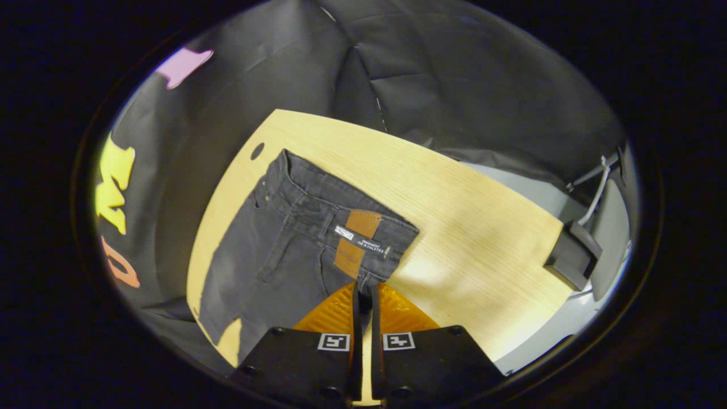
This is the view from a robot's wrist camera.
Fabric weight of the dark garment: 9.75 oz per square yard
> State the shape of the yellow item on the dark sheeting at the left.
It is shaped like the letter M.
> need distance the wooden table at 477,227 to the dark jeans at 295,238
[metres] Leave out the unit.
0.193
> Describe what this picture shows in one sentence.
A fisheye view from above a gripper shows dark jeans with a brown tag lying on a light wooden table, with black sheeting and colorful letters in the background.
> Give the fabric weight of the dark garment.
The fabric weight of the dark garment is 9.75 oz per square yard.
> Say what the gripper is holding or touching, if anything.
Possibly the waistband of the jeans
